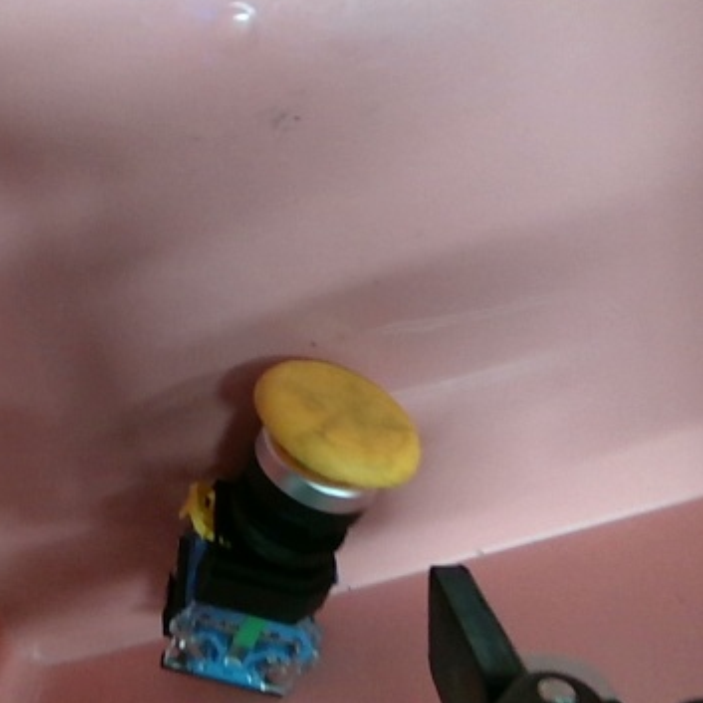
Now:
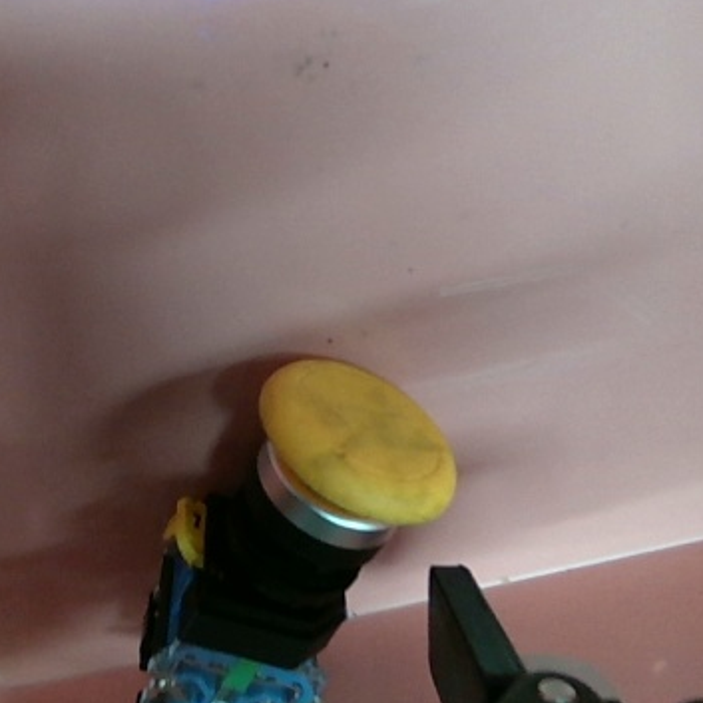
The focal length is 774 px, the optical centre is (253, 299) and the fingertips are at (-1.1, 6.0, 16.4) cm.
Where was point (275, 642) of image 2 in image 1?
[277, 600]
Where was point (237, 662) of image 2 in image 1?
[246, 619]
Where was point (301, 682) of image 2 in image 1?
[301, 637]
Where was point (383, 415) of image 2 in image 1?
[358, 402]
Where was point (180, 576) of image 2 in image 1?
[194, 550]
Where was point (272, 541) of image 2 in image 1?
[270, 512]
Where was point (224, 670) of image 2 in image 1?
[234, 628]
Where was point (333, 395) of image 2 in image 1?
[315, 386]
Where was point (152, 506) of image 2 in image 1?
[169, 494]
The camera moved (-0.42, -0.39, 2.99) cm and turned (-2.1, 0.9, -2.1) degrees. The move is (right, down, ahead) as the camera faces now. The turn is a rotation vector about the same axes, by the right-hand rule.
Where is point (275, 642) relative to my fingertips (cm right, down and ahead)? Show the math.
Match in image 1: (277, 600)
Lens distortion: small
Corrected for the turn = (277, 600) rotated by (2.1, -0.9, 2.1) degrees = (254, 568)
Disparity in y = 568 - 642 = -74 px
Pixels from centre = 568 - 299 = 269 px
Depth = (focal length × move down - pixels from centre × move ahead) / disparity = (774 × (-0.39) - 269 × 2.99) / (-74) = (-301.86 - 804.31) / (-74) = -1106.17 / (-74) = 14.9 cm
Right of the camera = (x - centre x) × depth / focal length = (275 - 253) × 14.9 / 774 = 0.4 cm
Down from the camera = (y - centre y) × depth / focal length = (642 - 299) × 14.9 / 774 = 6.6 cm
From the fingertips = (right, down, depth) - fingertips = (0.4, 6.6, 14.9) - (-1.1, 6.0, 16.4) = (1.5, 0.6, -1.5) cm
Between the fingers? yes
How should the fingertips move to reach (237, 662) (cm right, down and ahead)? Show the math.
Match in image 1: (246, 619)
Lens distortion: small
Corrected for the turn = (246, 619) rotated by (2.1, -0.9, 2.1) degrees = (223, 586)
Disparity in y = 586 - 662 = -76 px
Pixels from centre = 586 - 299 = 287 px
Depth = (focal length × move down - pixels from centre × move ahead) / disparity = (774 × (-0.39) - 287 × 2.99) / (-76) = (-301.86 - 858.13) / (-76) = -1159.99 / (-76) = 15.3 cm
Right of the camera = (x - centre x) × depth / focal length = (237 - 253) × 15.3 / 774 = -0.3 cm
Down from the camera = (y - centre y) × depth / focal length = (662 - 299) × 15.3 / 774 = 7.2 cm
From the fingertips = (right, down, depth) - fingertips = (-0.3, 7.2, 15.3) - (-1.1, 6.0, 16.4) = (0.8, 1.2, -1.1) cm
Between the fingers? maybe
